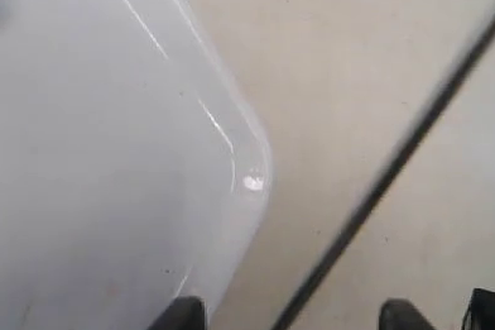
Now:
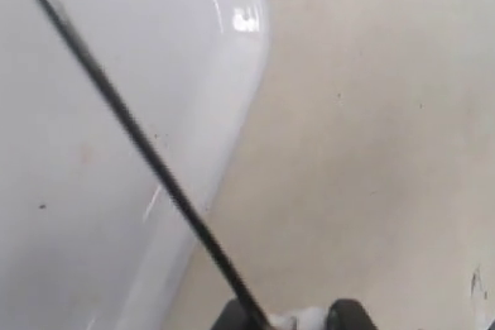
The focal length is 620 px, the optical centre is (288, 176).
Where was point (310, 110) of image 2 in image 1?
[294, 248]
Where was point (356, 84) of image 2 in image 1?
[335, 224]
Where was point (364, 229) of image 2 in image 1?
out of view
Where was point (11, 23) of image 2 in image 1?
[80, 190]
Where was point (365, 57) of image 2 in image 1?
[345, 201]
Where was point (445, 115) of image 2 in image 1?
[407, 248]
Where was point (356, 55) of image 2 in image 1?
[338, 199]
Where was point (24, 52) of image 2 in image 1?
[85, 212]
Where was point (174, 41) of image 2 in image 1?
[196, 196]
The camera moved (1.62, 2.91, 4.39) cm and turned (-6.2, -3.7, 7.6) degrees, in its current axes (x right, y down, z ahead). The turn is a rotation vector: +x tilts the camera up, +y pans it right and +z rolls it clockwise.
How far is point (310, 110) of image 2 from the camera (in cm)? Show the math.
In image 1: (294, 248)
Lens distortion: small
With the camera's turn undone = (294, 248) rotated by (6.2, 3.7, -7.6) degrees = (339, 177)
Parallax in y = 177 - 110 = 67 px
Pixels from centre = 177 - 176 = 1 px
Depth = (focal length · move down - pixels from centre · move ahead) / parallax = (620 · 2.91 - 1 · 4.39) / 67 = (1804.2 - 4.39) / 67 = 1799.81 / 67 = 26.9 cm
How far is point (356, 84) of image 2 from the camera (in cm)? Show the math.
In image 1: (335, 224)
Lens distortion: small
With the camera's turn undone = (335, 224) rotated by (6.2, 3.7, -7.6) degrees = (377, 148)
Parallax in y = 148 - 84 = 64 px
Pixels from centre = 148 - 176 = -28 px
Depth = (focal length · move down - pixels from centre · move ahead) / parallax = (620 · 2.91 - (-28) · 4.39) / 64 = (1804.2 - (-122.92)) / 64 = 1927.12 / 64 = 30.1 cm
